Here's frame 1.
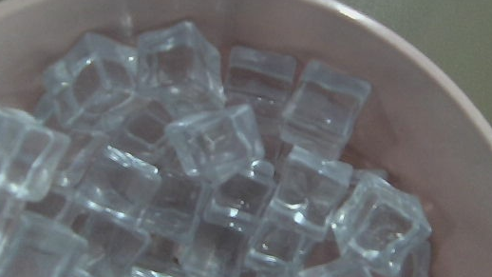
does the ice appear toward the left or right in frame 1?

Right.

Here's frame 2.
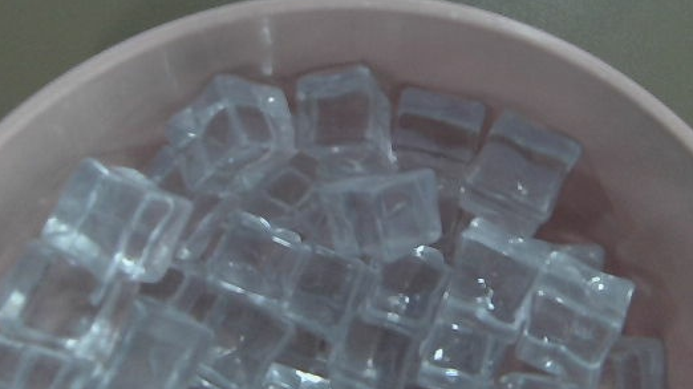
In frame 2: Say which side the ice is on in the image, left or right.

Left.

